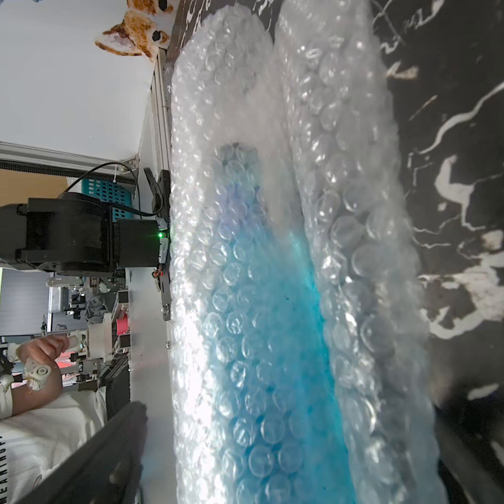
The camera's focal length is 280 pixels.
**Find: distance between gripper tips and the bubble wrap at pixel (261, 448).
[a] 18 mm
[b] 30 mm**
a

